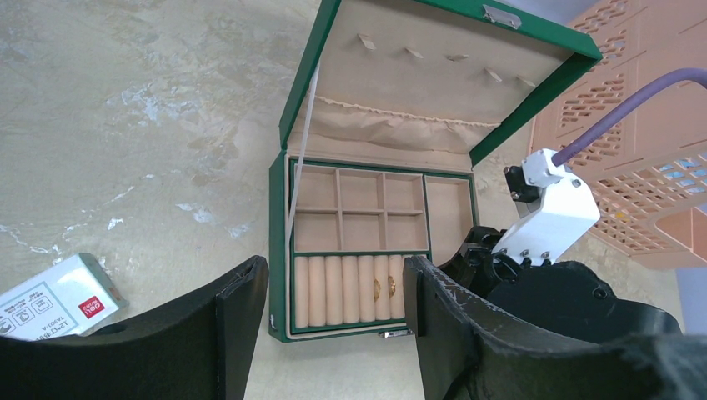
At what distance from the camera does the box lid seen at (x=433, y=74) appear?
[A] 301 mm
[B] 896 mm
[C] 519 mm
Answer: A
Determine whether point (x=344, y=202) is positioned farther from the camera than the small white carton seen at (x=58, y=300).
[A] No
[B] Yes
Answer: B
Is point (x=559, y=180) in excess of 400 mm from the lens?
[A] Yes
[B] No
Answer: B
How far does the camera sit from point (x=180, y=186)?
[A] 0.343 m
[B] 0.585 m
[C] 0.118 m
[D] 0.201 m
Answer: A
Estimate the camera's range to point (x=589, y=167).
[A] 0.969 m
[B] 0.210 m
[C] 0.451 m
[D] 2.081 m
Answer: C
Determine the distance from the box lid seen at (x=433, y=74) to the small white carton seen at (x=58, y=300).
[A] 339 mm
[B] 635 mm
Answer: A
